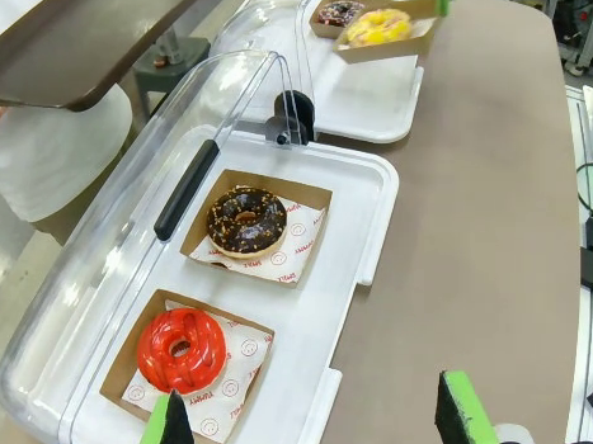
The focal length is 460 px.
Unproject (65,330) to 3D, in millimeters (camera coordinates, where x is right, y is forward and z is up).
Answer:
(-162, 288, -74)

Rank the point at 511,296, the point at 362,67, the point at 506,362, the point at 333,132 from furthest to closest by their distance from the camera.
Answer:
the point at 362,67 > the point at 333,132 > the point at 511,296 > the point at 506,362

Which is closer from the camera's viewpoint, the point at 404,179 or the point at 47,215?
the point at 404,179

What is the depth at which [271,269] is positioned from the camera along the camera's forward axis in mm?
509

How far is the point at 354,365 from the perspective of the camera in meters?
0.45

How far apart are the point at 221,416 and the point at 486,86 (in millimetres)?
628

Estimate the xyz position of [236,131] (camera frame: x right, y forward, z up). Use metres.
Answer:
(-0.082, 0.633, 0.128)

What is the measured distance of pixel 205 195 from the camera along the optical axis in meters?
0.57

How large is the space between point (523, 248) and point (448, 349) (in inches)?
6.66

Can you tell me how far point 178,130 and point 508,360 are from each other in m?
0.40

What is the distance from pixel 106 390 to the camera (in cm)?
41.8

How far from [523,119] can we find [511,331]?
354 mm

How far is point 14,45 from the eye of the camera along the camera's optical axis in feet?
1.68

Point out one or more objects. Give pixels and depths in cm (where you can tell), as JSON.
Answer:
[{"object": "dark serving tray", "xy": [94, 24]}, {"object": "yellow sprinkled donut", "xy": [379, 27], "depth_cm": 59.9}]

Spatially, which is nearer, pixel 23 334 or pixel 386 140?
pixel 23 334

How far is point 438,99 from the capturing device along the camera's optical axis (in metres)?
0.68

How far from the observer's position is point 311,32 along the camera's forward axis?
78.8 cm

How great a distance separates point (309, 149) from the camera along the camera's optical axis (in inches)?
23.28
